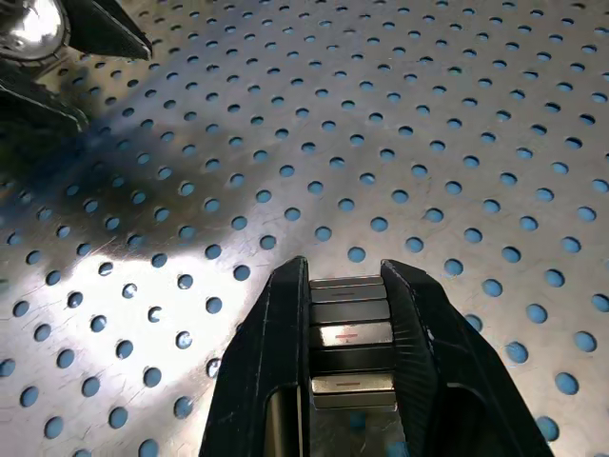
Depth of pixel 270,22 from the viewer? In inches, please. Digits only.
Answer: 8.2
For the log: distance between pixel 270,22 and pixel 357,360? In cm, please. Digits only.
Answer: 19.6
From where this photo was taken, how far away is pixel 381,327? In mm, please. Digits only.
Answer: 85
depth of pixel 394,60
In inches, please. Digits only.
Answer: 7.1
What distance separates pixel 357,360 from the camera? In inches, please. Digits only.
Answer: 3.3
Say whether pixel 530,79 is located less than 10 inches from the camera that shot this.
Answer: Yes
